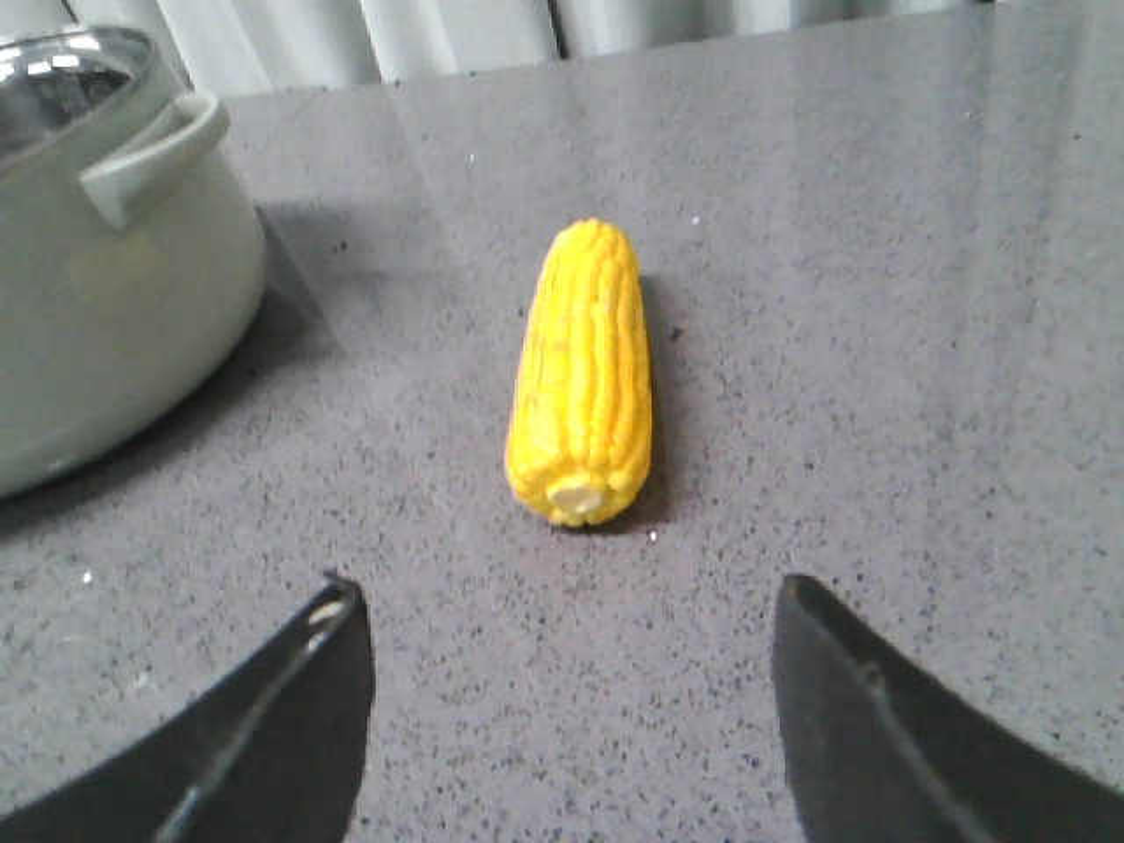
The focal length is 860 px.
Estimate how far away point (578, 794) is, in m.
0.237
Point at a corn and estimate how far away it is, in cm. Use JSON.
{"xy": [580, 434], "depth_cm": 28.1}
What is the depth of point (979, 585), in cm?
26.0
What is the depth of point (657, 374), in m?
0.361
